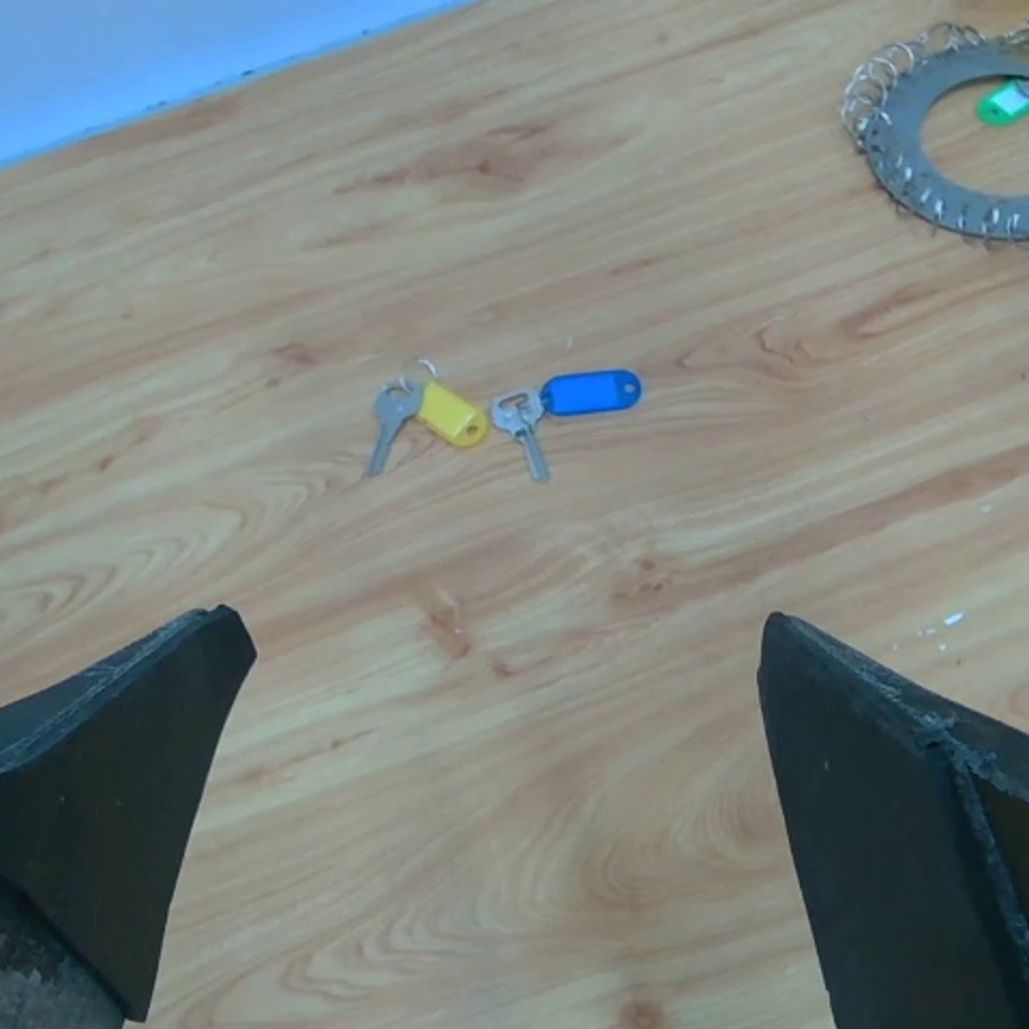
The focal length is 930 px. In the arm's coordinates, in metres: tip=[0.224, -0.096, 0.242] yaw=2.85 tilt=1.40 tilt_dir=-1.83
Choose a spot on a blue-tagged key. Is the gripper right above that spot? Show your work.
Blue-tagged key: at (592, 391)
Where the gripper would land: (598, 869)
Offset right in the picture ≈ 0.008 m
Offset up in the picture ≈ 0.217 m
Picture right, in the arm's axes = (cos(yaw), sin(yaw)) = (cos(2.85), sin(2.85)) = (-0.958, 0.287)
Picture up, in the arm's axes = (-sin(yaw), cos(yaw)) = (-0.287, -0.958)
Move = offset right * picture right + offset up * picture up = 0.008 * (-0.958, 0.287) + 0.217 * (-0.287, -0.958) = (-0.070, -0.206) m
Target = tip + move = (0.224, -0.096) + (-0.070, -0.206) = (0.154, -0.302) m
Length of the move = sqrt((-0.070)^2 + (-0.206)^2) = 0.218 m
Lined up (within 0.02 m)? 0.218 >= 0.02, so no
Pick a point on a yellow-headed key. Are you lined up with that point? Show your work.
Yellow-headed key: at (446, 416)
Where the gripper would land: (598, 869)
Offset right in the picture ≈ -0.064 m
Offset up in the picture ≈ 0.209 m
Picture right, in the arm's axes = (cos(yaw), sin(yaw)) = (cos(2.85), sin(2.85)) = (-0.958, 0.287)
Picture up, in the arm's axes = (-sin(yaw), cos(yaw)) = (-0.287, -0.958)
Move = offset right * picture right + offset up * picture up = -0.064 * (-0.958, 0.287) + 0.209 * (-0.287, -0.958) = (0.001, -0.219) m
Target = tip + move = (0.224, -0.096) + (0.001, -0.219) = (0.225, -0.315) m
Length of the move = sqrt(0.001^2 + (-0.219)^2) = 0.219 m
Lined up (within 0.02 m)? 0.219 >= 0.02, so no
